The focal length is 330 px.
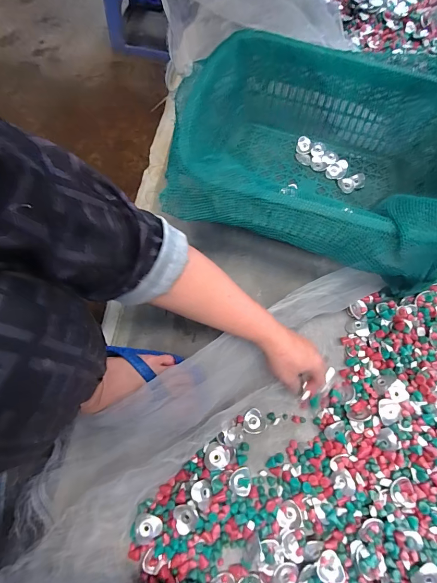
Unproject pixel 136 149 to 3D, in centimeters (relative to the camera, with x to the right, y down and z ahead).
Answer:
(-21.3, -37.7, 87.9)

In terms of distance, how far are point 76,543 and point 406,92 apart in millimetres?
856

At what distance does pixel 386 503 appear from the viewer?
1.459 feet

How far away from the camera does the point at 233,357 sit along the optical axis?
47.5cm

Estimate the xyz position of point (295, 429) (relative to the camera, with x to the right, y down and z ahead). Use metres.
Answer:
(0.121, 0.213, 0.507)

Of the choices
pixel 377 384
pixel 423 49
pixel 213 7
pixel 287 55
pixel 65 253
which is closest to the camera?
pixel 65 253

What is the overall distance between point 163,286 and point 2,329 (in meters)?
0.18

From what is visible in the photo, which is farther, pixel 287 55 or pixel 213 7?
pixel 213 7

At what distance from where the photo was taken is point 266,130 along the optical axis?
0.70 meters

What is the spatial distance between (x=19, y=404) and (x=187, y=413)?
1.043 ft

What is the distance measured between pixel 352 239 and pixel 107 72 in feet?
3.05

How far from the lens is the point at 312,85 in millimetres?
616

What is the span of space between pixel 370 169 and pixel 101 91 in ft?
2.58

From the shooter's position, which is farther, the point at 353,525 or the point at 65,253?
the point at 353,525

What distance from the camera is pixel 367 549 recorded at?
0.44 metres

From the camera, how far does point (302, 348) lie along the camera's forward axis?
43.5 cm

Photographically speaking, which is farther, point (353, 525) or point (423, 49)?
point (423, 49)

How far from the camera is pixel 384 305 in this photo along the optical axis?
553 mm

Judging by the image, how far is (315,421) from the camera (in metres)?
0.52

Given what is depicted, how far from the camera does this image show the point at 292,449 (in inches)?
19.72

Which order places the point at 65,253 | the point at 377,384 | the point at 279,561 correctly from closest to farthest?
the point at 65,253
the point at 279,561
the point at 377,384

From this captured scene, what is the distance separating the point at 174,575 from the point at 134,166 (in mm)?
831

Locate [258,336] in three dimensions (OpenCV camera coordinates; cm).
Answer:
(5.1, 5.6, 40.7)
